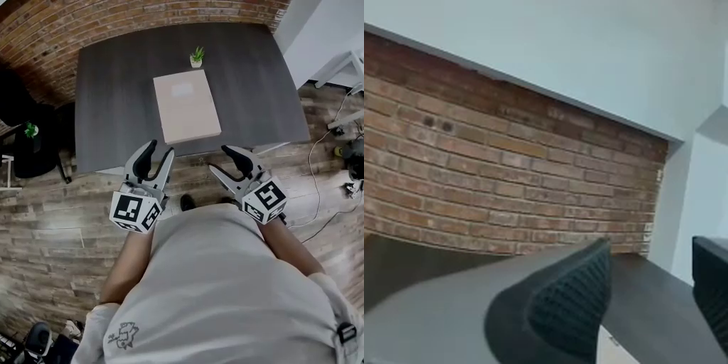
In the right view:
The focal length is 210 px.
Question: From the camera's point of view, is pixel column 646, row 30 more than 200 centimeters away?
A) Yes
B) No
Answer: B)

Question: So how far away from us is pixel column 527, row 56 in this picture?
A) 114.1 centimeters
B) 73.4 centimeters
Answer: B)

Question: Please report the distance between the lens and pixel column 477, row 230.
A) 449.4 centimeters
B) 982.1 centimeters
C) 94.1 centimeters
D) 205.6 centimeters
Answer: C)

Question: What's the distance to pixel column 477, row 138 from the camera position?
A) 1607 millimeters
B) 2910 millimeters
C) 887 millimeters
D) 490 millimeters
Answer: C)

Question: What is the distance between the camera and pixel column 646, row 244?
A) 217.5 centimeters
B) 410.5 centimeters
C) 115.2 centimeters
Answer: C)

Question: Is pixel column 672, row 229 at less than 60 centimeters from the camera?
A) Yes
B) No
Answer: B)

